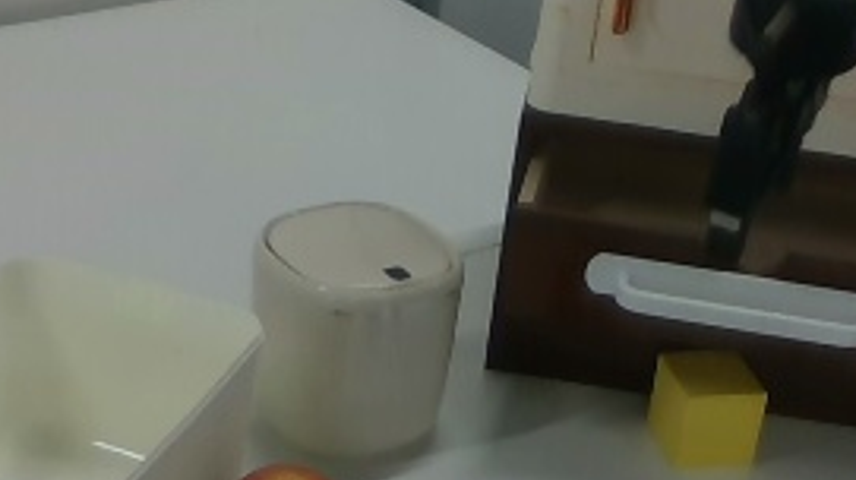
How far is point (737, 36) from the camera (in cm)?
103.4
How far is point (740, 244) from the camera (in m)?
1.085
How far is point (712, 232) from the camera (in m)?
1.089
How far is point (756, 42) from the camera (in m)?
1.022
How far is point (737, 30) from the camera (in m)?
1.034
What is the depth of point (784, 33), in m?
1.008
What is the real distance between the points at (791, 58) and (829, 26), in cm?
2.6
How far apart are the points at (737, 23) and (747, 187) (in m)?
0.088
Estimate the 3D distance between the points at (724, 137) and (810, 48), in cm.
6.3
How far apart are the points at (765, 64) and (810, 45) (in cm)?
2.6
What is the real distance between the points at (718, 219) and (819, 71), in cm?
10.0
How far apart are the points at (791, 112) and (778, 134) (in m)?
0.014
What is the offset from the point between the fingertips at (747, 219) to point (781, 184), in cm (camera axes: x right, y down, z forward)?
2.5, -2.4, 2.4
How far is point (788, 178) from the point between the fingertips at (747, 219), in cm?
4.3
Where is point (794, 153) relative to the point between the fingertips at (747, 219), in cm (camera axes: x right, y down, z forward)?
2.9, -4.0, 0.7
